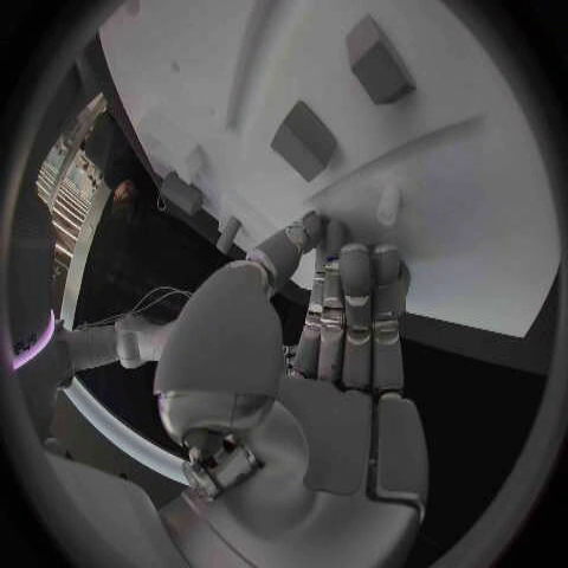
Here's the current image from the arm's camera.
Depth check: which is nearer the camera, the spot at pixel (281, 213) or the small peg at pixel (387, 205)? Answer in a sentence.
It looks like the small peg at pixel (387, 205) is nearer.
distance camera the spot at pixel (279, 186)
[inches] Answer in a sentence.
I'd say 4.4 inches.
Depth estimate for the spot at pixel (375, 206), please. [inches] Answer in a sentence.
The spot at pixel (375, 206) sits about 3.3 inches away.
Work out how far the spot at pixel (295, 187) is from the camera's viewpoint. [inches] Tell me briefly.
Looks like 4.0 inches.
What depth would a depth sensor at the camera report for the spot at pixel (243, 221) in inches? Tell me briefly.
Around 7.1 inches.
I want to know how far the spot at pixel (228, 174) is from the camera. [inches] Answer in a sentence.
It's about 5.2 inches away.
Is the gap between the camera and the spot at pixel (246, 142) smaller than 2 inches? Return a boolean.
false
